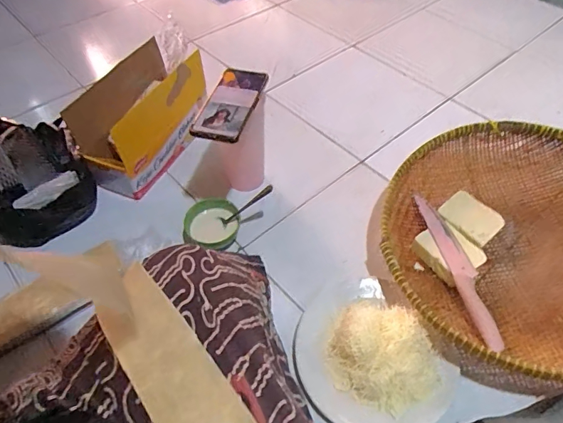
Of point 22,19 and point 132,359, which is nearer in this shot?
point 132,359

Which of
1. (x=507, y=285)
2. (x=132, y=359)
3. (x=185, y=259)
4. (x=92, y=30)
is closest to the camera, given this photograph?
(x=132, y=359)

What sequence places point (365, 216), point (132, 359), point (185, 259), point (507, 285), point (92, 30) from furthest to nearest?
1. point (92, 30)
2. point (365, 216)
3. point (507, 285)
4. point (185, 259)
5. point (132, 359)

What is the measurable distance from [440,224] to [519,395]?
0.269 m

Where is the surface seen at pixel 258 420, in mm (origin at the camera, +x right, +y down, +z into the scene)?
(-20, 188, 400)

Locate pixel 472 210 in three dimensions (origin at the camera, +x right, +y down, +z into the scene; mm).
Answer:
(323, -2, 719)

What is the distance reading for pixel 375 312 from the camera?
0.612m

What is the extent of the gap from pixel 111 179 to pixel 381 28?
82.5cm

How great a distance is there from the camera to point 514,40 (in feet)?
4.226

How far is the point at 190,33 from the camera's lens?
1.180 meters

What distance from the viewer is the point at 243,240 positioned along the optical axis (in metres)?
0.756

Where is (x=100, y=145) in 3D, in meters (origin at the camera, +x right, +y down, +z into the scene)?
(-0.346, -0.127, 0.830)

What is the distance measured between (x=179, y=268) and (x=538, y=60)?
3.437 feet

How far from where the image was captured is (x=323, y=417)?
0.580 metres

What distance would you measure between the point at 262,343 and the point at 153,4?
120.7 cm

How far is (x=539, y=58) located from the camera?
3.490ft

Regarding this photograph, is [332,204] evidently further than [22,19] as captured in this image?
No

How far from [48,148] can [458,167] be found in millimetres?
740

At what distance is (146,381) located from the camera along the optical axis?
0.423 meters

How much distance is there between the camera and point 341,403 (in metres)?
0.592

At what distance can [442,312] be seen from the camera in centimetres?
63.8

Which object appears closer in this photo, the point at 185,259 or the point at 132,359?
the point at 132,359

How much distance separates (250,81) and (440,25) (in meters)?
0.742
